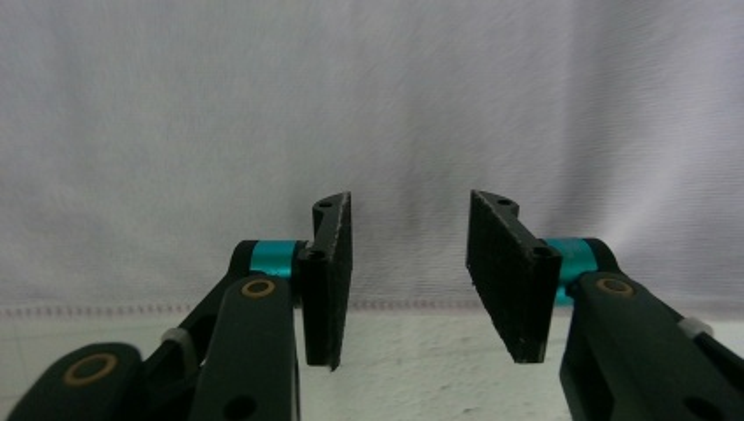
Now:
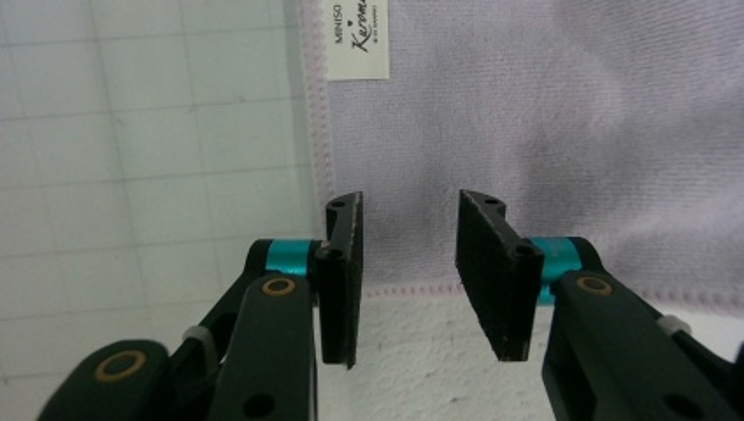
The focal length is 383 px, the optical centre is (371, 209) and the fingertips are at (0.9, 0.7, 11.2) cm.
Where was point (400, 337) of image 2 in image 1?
[419, 353]
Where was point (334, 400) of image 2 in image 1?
[354, 413]
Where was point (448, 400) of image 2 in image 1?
[461, 411]
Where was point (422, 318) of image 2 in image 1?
[439, 335]
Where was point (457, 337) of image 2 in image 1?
[471, 352]
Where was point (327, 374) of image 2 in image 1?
[348, 388]
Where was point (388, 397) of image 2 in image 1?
[405, 409]
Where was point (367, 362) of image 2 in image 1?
[388, 376]
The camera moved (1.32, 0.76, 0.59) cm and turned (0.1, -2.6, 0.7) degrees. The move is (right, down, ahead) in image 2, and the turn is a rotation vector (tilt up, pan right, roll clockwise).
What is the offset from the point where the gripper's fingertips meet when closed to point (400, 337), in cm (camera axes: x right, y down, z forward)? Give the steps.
Same point in image 1: (419, 353)
Lens distortion: small
Without the rotation = (419, 353) rotated by (-0.1, 2.6, -0.7) degrees = (439, 354)
Disparity in x = 439 - 400 = 39 px
Pixels from centre = 439 - 371 = 68 px
Depth = (focal length * move right - pixels from centre * move ahead) / disparity = (383 * 1.32 - 68 * 0.59) / 39 = (505.56 - 40.12) / 39 = 465.44 / 39 = 11.9 cm
Right of the camera = (x - centre x) * depth / focal length = (400 - 371) * 11.9 / 383 = 0.9 cm
Down from the camera = (y - centre y) * depth / focal length = (337 - 209) * 11.9 / 383 = 4.0 cm
Offset = (right, down, depth) - fingertips = (0.9, 4.0, 11.9) - (0.9, 0.7, 11.2) = (0.0, 3.3, 0.7) cm
Would closing now pinch that exact spot? no
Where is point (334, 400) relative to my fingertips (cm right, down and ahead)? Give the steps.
Same point in image 1: (354, 413)
Lens distortion: small
Without the rotation = (354, 413) rotated by (-0.1, 2.6, -0.7) degrees = (374, 414)
Disparity in x = 374 - 334 = 40 px
Pixels from centre = 374 - 371 = 3 px
Depth = (focal length * move right - pixels from centre * move ahead) / disparity = (383 * 1.32 - 3 * 0.59) / 40 = (505.56 - 1.77) / 40 = 503.79 / 40 = 12.6 cm
Right of the camera = (x - centre x) * depth / focal length = (334 - 371) * 12.6 / 383 = -1.2 cm
Down from the camera = (y - centre y) * depth / focal length = (400 - 209) * 12.6 / 383 = 6.3 cm
Offset = (right, down, depth) - fingertips = (-1.2, 6.3, 12.6) - (0.9, 0.7, 11.2) = (-2.1, 5.6, 1.4) cm
Would closing now pinch that exact spot? no
